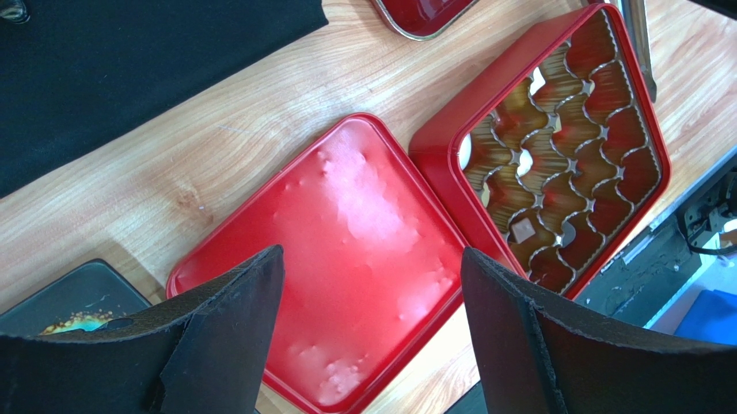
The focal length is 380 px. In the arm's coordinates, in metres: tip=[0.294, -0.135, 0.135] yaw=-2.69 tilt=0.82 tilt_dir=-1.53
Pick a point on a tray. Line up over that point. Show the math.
Tray: pixel (559, 184)
Going straight down, the gripper lands at: (303, 213)
Gap right in the picture ≈ 0.208 m
Gap up in the picture ≈ 0.018 m
Picture right, in the arm's axes = (cos(yaw), sin(yaw)) = (cos(-2.69), sin(-2.69)) = (-0.900, -0.436)
Picture up, in the arm's axes = (-sin(yaw), cos(yaw)) = (0.436, -0.900)
Move = gap right * picture right + gap up * picture up = 0.208 * (-0.900, -0.436) + 0.018 * (0.436, -0.900) = (-0.179, -0.107) m
Target = tip + move = (0.294, -0.135) + (-0.179, -0.107) = (0.115, -0.242) m
Length of the move = sqrt((-0.179)^2 + (-0.107)^2) = 0.209 m
Lined up to begin with (within 0.02 m)? 0.209 >= 0.02, so no
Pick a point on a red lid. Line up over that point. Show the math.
Red lid: pixel (354, 216)
Going straight down, the gripper lands at: (303, 213)
Gap right in the picture ≈ 0.038 m
Gap up in the picture ≈ -0.004 m
Picture right, in the arm's axes = (cos(yaw), sin(yaw)) = (cos(-2.69), sin(-2.69)) = (-0.900, -0.436)
Picture up, in the arm's axes = (-sin(yaw), cos(yaw)) = (0.436, -0.900)
Move = gap right * picture right + gap up * picture up = 0.038 * (-0.900, -0.436) + (-0.004) * (0.436, -0.900) = (-0.036, -0.013) m
Target = tip + move = (0.294, -0.135) + (-0.036, -0.013) = (0.258, -0.148) m
Length of the move = sqrt((-0.036)^2 + (-0.013)^2) = 0.038 m
Lined up to begin with (within 0.02 m)? 0.038 >= 0.02, so no
